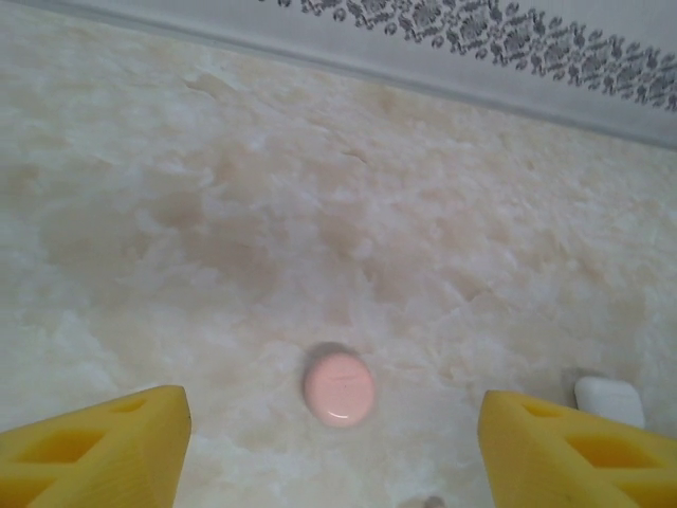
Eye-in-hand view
Depth comparison of the closed pink case at (339, 386) and the white case at (607, 400): the farther is the white case.
From the viewpoint of this photo, the point at (409, 461) is 29.2 cm away.
Along the camera's viewing axis, the point at (664, 113) is 59.4 cm out.
The distance between the lens and the point at (433, 185) is 42.5 cm.
Comparing the point at (664, 231) and the point at (244, 19), the smaller distance from the camera belongs to the point at (244, 19).
